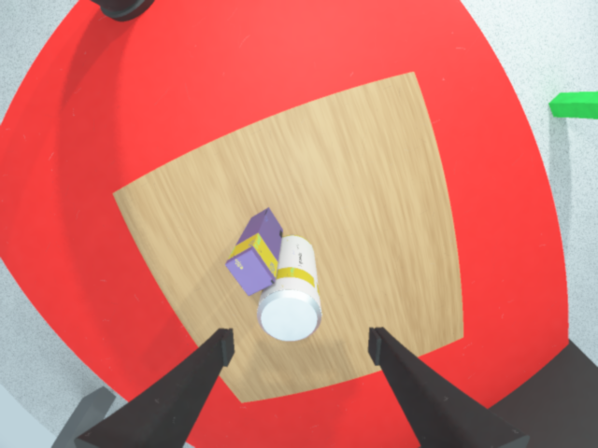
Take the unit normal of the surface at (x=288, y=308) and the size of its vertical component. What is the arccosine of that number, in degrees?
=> 0
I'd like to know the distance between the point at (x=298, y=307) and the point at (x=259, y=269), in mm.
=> 43
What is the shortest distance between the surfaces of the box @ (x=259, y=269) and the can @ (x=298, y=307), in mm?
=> 6
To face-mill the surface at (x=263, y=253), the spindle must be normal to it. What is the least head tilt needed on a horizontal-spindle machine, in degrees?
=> 0
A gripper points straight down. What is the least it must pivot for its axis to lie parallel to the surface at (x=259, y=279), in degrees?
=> 90
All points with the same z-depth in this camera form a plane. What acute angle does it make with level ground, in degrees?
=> 18
